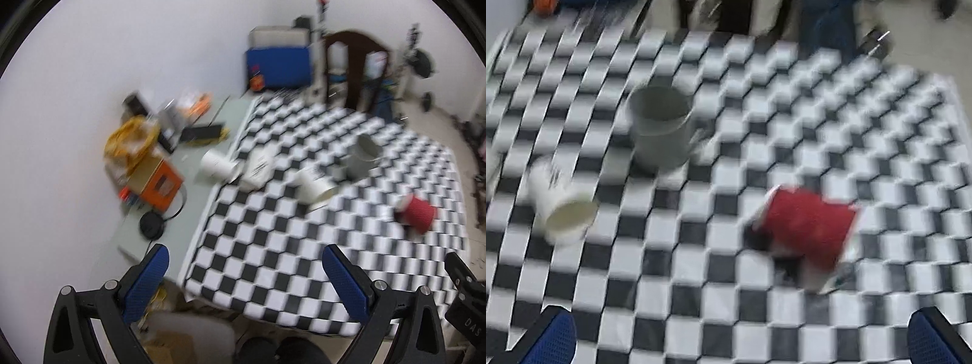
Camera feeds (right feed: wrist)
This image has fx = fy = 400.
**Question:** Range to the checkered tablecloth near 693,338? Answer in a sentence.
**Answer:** That's 43.4 cm.

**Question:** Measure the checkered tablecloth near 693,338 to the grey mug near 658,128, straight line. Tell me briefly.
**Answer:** Roughly 24.5 cm in a straight line.

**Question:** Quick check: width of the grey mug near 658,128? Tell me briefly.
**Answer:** 9.1 cm

